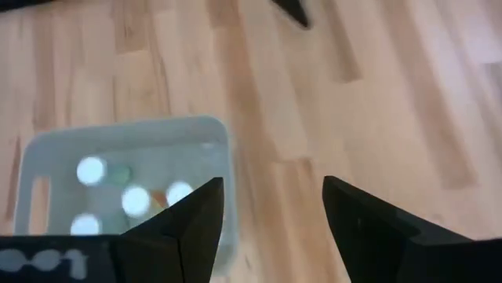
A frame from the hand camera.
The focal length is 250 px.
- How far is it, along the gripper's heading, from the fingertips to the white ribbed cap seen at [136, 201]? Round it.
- 0.11 meters more.
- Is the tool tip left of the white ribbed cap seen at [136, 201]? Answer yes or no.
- No.
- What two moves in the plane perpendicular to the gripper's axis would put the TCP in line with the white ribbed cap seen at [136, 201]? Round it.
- Move the gripper 0.12 meters left and 0.08 meters down.
